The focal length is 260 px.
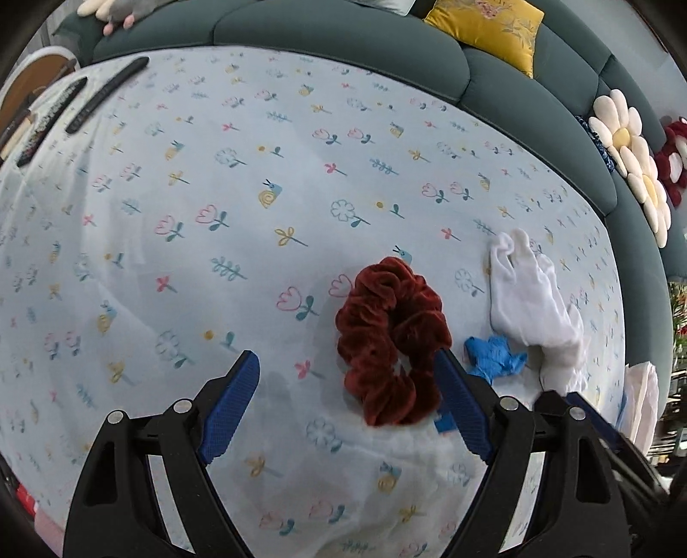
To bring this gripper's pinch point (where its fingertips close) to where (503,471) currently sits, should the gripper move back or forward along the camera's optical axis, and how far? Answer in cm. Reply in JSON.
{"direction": "back", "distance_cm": 8.7}

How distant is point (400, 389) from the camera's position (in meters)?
0.120

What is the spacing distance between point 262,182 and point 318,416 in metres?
0.149

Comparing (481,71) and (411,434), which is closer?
(411,434)

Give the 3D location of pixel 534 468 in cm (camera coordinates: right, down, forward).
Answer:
(16.1, 16.0, 13.5)

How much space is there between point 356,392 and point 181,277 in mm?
117

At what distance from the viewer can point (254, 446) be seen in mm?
114

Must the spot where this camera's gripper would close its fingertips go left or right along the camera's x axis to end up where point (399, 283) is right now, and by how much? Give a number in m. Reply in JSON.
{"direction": "right", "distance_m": 0.028}

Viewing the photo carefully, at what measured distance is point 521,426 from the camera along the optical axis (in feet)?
0.186

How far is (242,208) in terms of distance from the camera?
0.156 metres

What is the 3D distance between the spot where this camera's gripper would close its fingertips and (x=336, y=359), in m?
0.013

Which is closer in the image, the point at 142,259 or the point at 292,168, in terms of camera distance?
the point at 142,259

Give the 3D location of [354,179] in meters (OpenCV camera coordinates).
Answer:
(0.008, -0.072, 0.181)

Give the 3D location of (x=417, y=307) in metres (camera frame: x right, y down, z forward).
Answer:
(0.038, 0.015, 0.135)

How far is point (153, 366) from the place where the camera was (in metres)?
0.114

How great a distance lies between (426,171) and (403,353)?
0.494ft

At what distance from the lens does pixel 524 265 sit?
173mm

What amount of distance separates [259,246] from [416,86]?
1.986 ft

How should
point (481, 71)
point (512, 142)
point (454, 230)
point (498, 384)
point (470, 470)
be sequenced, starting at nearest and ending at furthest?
point (470, 470), point (498, 384), point (454, 230), point (512, 142), point (481, 71)

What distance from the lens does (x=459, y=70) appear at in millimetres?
464

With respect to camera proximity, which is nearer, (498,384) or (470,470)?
(470,470)

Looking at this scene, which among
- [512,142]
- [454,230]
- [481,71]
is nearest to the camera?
[454,230]

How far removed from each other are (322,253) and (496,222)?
15.7 centimetres

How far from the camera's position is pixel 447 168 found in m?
0.209

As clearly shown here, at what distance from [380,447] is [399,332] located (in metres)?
0.068

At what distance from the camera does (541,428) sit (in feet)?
0.192

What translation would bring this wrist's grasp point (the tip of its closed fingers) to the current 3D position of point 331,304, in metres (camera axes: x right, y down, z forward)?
(-0.007, -0.020, 0.018)
